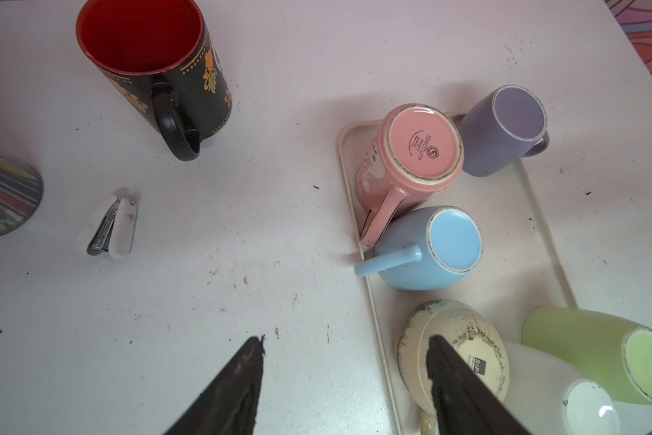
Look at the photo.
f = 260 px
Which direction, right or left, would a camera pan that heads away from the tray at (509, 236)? Left
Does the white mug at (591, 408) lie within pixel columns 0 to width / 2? No
